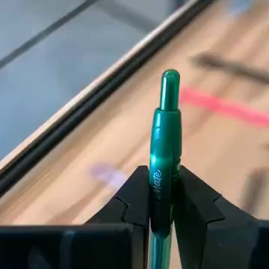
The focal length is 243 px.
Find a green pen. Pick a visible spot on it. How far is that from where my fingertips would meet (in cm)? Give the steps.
Where the fingertips would meet: at (162, 178), depth ≈ 11.0 cm
Green pen: at (161, 149), depth ≈ 8.1 cm
Ahead = object depth − fingertip depth = 8.1 − 11.0 = -2.9 cm
Right of the fingertips ≈ -0.3 cm
Down from the fingertips ≈ -1.5 cm
Distance = √(ahead² + right² + down²) = √((-2.9)² + (-0.3)² + (-1.5)²) = 3.3 cm
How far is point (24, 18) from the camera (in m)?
1.94
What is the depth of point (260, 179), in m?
0.31
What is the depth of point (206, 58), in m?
0.42
